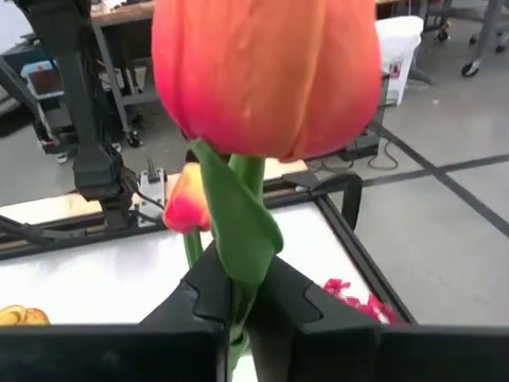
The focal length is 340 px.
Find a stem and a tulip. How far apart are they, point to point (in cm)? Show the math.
Stem: at (193, 238), depth ≈ 19.8 cm
Tulip: at (268, 64), depth ≈ 6.1 cm
Offset in the image plane ≈ 5.2 cm
Depth offset = 19.8 - 6.1 = 13.7 cm
Distance = √(offset in the image plane² + depth offset²) = √(5.2² + 13.7²) = 14.7 cm
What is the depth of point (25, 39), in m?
2.56
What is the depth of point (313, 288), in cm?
7.1
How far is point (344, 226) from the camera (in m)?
0.55
